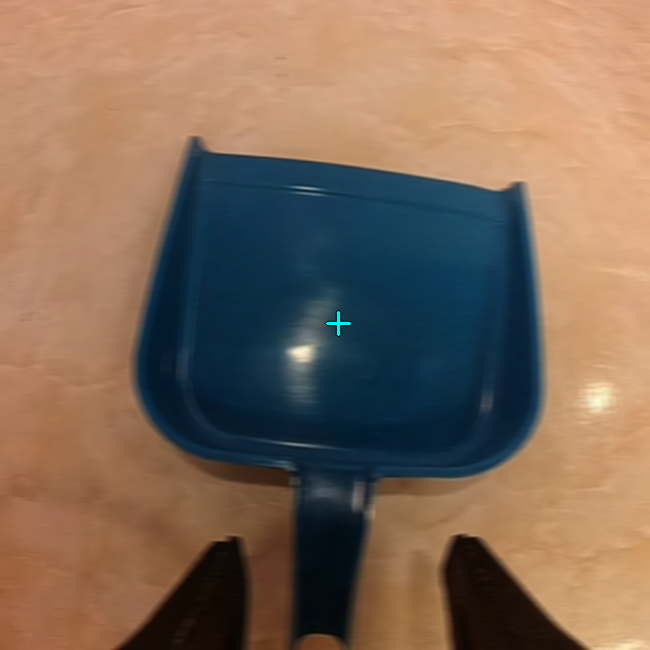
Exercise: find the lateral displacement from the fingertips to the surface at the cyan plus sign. 1 mm left
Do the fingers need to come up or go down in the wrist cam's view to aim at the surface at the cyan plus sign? up
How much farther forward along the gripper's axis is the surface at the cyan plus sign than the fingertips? 74 mm
